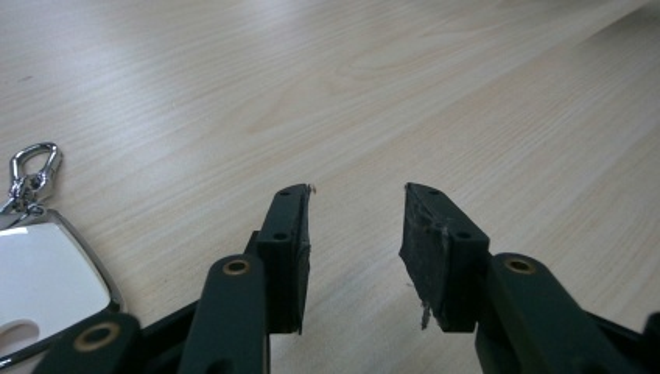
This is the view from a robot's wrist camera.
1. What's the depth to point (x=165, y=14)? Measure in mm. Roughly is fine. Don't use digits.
Two hundred ninety-five millimetres.
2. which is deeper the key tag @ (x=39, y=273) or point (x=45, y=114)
Point (x=45, y=114).
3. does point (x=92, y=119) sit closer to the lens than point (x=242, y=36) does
Yes.
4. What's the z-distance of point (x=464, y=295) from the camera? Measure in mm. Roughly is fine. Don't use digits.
Seventy-four millimetres.
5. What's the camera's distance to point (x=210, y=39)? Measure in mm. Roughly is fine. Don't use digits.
Two hundred sixty-two millimetres.
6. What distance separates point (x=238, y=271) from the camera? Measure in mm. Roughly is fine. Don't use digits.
Sixty-nine millimetres.
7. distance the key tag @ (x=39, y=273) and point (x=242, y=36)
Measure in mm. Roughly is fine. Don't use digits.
Two hundred nine millimetres.
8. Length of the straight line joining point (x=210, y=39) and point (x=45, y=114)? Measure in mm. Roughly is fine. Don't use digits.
One hundred twenty-two millimetres.
